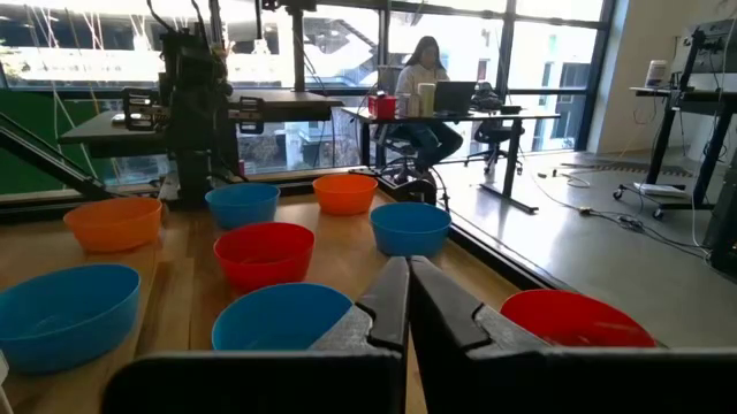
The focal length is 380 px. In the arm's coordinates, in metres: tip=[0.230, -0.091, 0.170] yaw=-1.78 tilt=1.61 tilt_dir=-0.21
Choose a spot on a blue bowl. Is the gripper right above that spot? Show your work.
Blue bowl: pixel (67, 311)
Going straight down, the gripper lands: below the image
Error right in the image ≈ -0.325 m
Error up in the image ≈ 0.226 m
Image right, in the arm's axes = (cos(yaw), sin(yaw)) = (cos(-1.78), sin(-1.78)) = (-0.208, -0.978)
Image up, in the arm's axes = (-sin(yaw), cos(yaw)) = (0.978, -0.208)
Move = error right × image right + error up × image up = -0.325 × (-0.208, -0.978) + 0.226 × (0.978, -0.208) = (0.289, 0.271) m
Goal = tip + move = (0.230, -0.091) + (0.289, 0.271) = (0.519, 0.180) m
Length of the move = √(0.289² + 0.271²) = 0.396 m
Lined up (within 0.02 m)? 0.396 ≥ 0.02, so no
